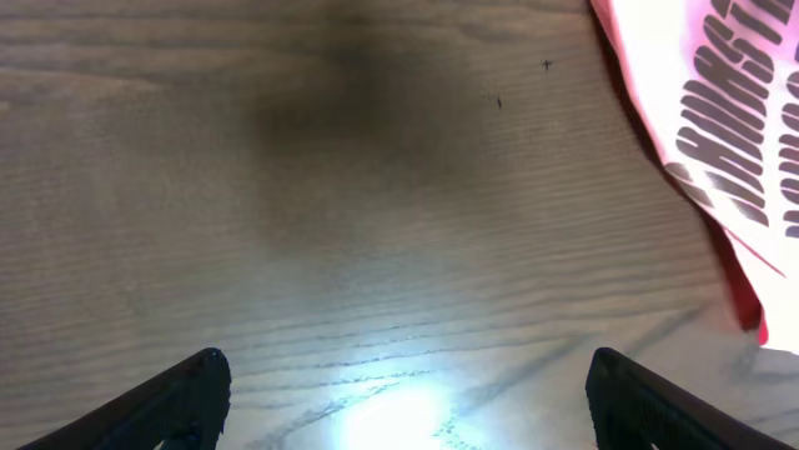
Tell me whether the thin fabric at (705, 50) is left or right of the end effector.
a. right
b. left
a
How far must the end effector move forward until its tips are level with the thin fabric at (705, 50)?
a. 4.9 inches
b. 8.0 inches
b
